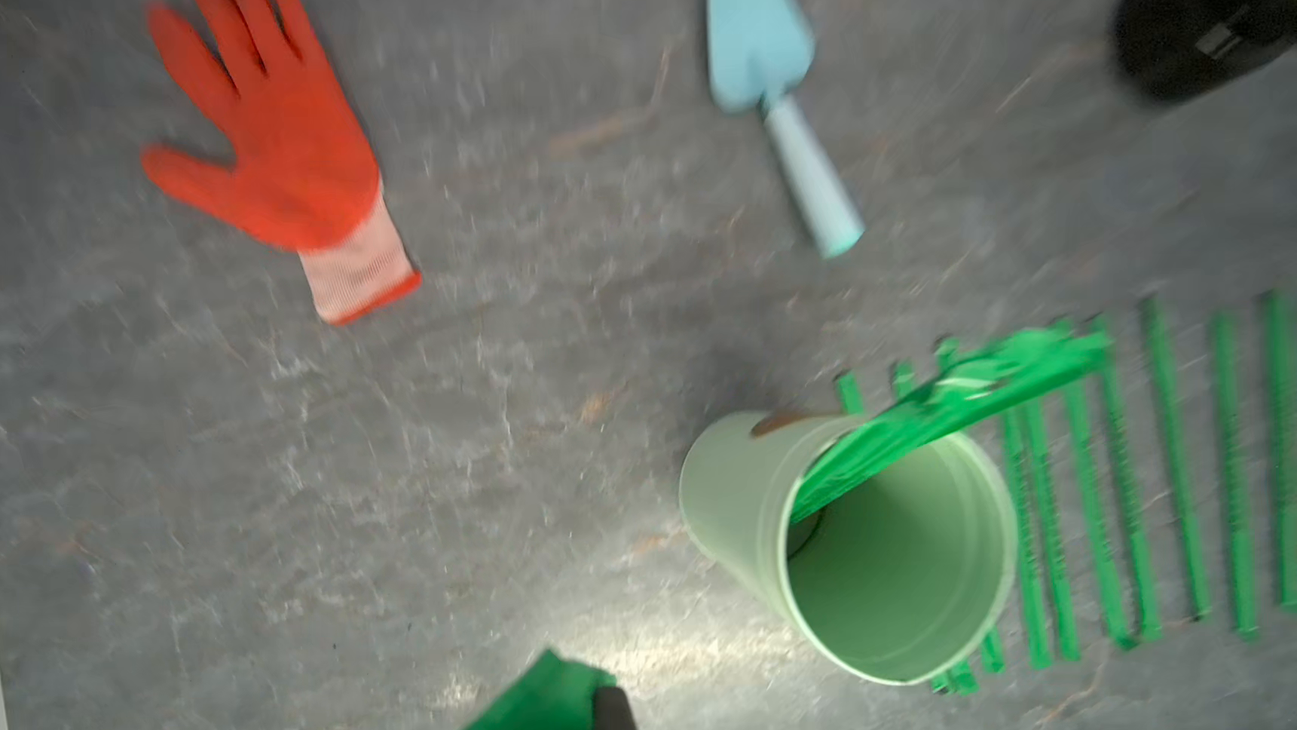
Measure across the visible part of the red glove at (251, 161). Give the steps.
Physical size ≈ 12.7 cm
Edges: (176, 198), (353, 113)
Apparent size = √((353 - 176)² + (198 - 113)²) = 196 px
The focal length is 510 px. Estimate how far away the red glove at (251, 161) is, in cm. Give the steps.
Depth = focal length × physical size / apparent size = 510 × 12.7 / 196 = 33.0 cm
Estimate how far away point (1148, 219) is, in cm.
38.1
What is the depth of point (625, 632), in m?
0.366
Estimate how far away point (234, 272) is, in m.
0.340
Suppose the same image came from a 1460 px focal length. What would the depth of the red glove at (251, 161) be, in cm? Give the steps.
Depth = focal length × physical size / apparent size = 1460 × 12.7 / 196 = 94.6 cm
